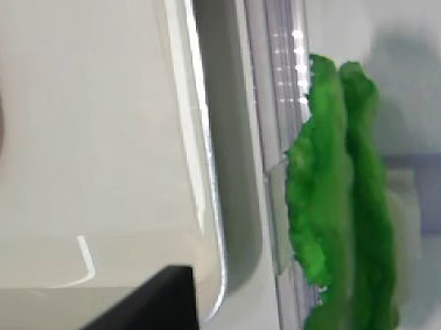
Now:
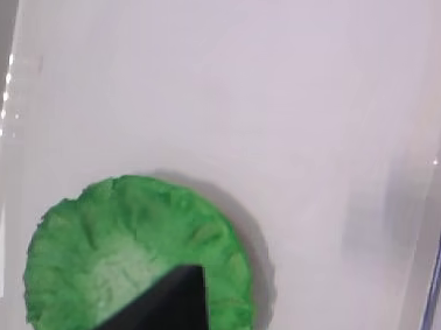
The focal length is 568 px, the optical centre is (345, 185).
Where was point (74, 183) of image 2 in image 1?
out of view
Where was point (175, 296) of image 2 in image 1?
on the gripper
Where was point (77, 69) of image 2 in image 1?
out of view
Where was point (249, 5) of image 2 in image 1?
out of view
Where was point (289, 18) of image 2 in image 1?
out of view
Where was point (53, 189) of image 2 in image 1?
out of view
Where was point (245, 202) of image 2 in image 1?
out of view
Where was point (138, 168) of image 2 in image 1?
out of view
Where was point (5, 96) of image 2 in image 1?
out of view
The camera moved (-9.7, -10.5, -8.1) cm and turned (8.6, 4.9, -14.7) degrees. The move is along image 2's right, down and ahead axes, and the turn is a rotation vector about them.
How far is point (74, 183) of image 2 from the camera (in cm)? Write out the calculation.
Match in image 1: out of view, so can't triangulate
Depth by eye ≈ 31.1 cm
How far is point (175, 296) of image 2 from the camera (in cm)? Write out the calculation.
Match in image 1: it moves with the camera, so can't triangulate
Depth by eye ≈ 10.1 cm
